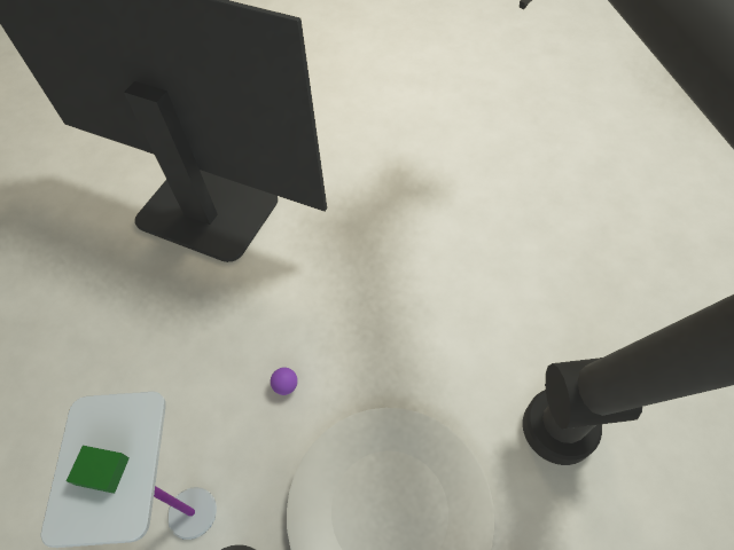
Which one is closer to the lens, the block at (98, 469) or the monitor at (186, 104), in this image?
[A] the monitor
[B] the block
B
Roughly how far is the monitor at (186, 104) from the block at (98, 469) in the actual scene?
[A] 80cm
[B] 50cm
B
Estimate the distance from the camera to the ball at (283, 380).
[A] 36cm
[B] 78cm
B
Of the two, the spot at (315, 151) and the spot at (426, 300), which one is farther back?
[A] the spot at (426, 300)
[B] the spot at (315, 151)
A
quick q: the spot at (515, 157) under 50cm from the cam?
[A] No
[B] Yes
A
